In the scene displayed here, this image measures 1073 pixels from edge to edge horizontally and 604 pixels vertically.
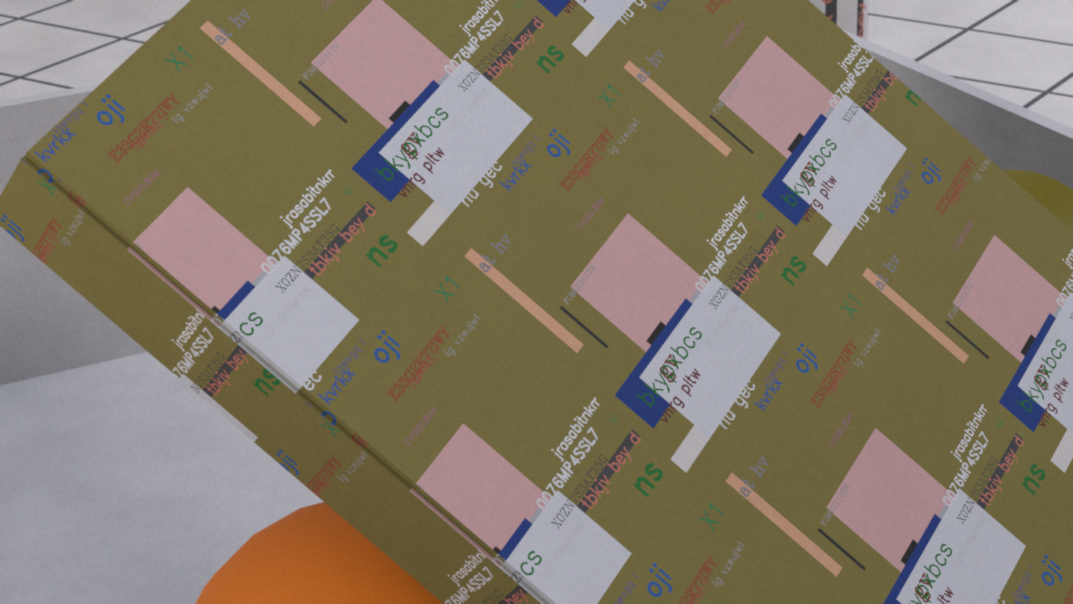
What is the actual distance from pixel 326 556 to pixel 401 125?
0.069 metres

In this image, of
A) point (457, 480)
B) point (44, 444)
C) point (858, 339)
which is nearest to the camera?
point (457, 480)

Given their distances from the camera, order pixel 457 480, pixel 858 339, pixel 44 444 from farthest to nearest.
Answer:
pixel 44 444 → pixel 858 339 → pixel 457 480

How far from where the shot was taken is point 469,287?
38.1cm

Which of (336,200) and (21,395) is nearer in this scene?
(336,200)

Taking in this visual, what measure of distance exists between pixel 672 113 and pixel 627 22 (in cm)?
1.8

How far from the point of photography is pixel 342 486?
1.206 ft

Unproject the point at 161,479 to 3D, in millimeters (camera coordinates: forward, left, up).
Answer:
(570, 87, -41)

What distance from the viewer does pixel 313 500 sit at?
558 millimetres

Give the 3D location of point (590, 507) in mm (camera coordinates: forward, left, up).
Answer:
(372, -8, -31)

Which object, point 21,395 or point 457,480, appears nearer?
point 457,480

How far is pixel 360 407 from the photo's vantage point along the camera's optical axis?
362mm

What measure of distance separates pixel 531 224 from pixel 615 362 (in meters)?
0.026

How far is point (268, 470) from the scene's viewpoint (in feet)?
1.878

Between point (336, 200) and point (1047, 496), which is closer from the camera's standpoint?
point (336, 200)

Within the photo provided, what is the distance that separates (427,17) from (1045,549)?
5.31 inches

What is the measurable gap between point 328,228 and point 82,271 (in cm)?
3.7

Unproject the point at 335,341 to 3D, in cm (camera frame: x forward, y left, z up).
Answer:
(36.5, 3.0, -0.6)

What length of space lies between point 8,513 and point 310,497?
0.068m

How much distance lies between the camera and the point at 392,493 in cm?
36.2

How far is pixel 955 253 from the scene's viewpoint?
0.433m

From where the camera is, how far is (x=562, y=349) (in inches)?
15.10

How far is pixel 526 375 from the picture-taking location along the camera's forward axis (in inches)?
14.88
